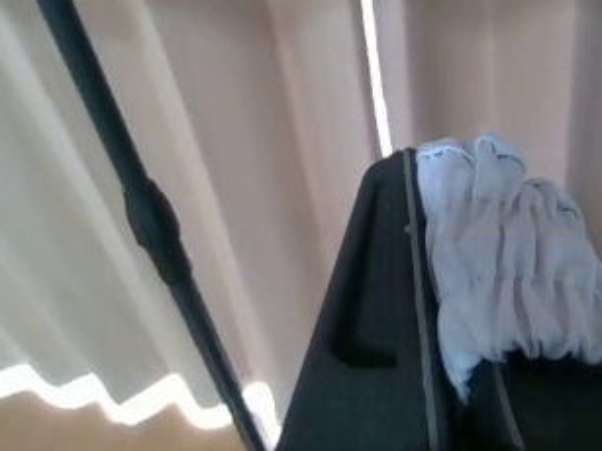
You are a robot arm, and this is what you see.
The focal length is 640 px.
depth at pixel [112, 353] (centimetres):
127
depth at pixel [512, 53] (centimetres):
64
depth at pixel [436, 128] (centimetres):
70
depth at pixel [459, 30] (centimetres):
64
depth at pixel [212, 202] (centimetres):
83
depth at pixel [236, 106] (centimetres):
76
